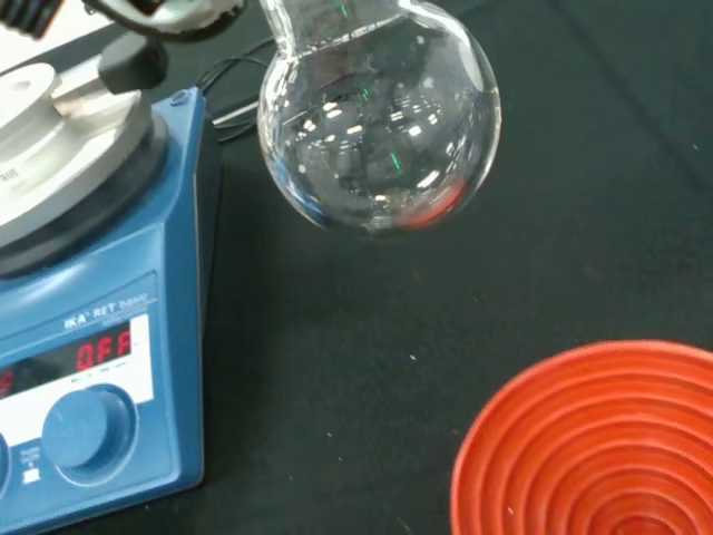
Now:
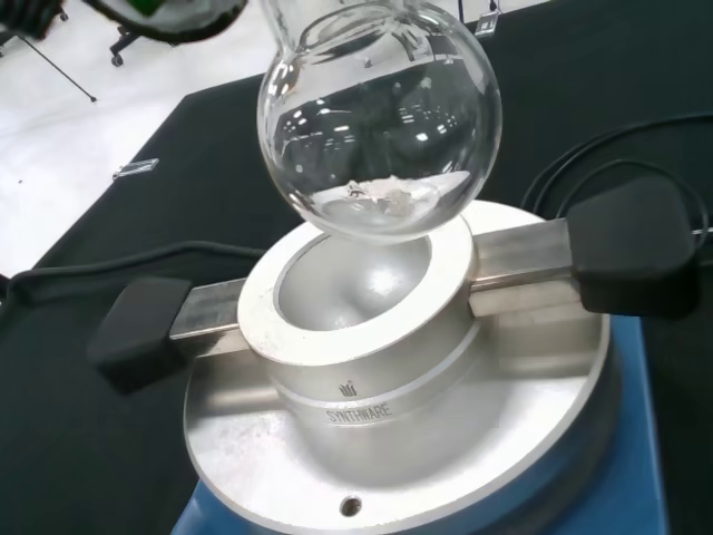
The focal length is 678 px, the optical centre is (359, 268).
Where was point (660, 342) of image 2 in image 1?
[249, 157]
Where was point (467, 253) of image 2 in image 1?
[50, 77]
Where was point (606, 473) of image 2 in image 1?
[155, 186]
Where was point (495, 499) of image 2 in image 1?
[68, 189]
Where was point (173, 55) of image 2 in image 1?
out of view
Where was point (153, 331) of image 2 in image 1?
out of view
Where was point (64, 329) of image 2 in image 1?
out of view
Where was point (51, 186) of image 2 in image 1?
out of view
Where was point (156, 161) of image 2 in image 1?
out of view
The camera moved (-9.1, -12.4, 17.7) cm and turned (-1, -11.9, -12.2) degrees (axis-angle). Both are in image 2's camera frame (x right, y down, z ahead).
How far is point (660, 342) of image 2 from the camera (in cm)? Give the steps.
Match in image 1: (249, 157)
Lens distortion: small
Without the rotation = (249, 157) rotated by (1, 11.9, 12.2) degrees = (417, 140)
Parallax in x = 417 - 660 = -243 px
Pixels from centre = 417 - 359 = 58 px
Depth = (focal length * move right - pixels from centre * move ahead) / parallax = (678 * (-9.1) - 58 * 17.7) / (-243) = (-6169.8 - 1026.6) / (-243) = -7196.4 / (-243) = 29.6 cm
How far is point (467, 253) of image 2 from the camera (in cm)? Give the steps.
Match in image 1: (50, 77)
Lens distortion: small
Without the rotation = (50, 77) rotated by (1, 11.9, 12.2) degrees = (250, 33)
Parallax in y = 33 - 253 = -220 px
Pixels from centre = 33 - 268 = -235 px
Depth = (focal length * move down - pixels from centre * move ahead) / parallax = (678 * (-12.4) - (-235) * 17.7) / (-220) = (-8407.2 - (-4159.5)) / (-220) = -4247.7 / (-220) = 19.3 cm
